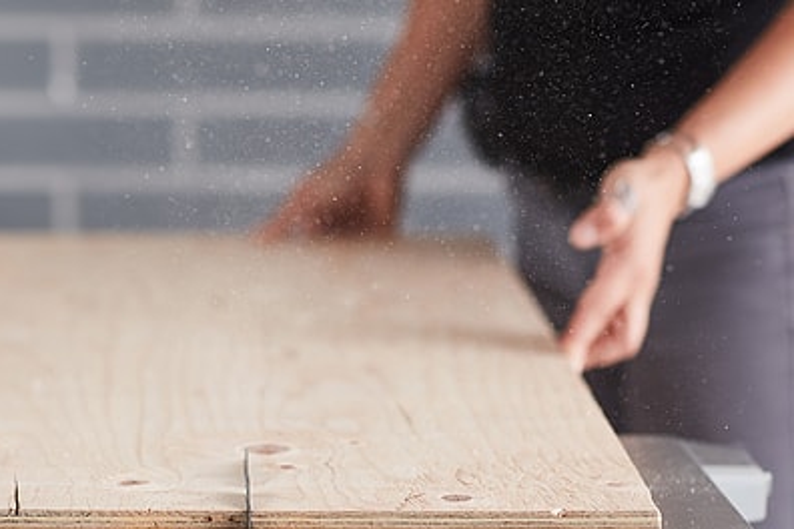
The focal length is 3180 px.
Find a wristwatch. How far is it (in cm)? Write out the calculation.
Position in the image: (694, 167)
Edges: (676, 133), (708, 203)
Apparent size = sqrt((708 - 676)^2 + (203 - 133)^2) = 77 px
Actual size: about 4.5 cm
Distance from the camera = focal length * actual size / apparent size = 3180 * 4.5 / 77 = 185.8 cm
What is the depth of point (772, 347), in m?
2.032
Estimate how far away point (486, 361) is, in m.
1.942
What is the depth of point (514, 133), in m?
1.770
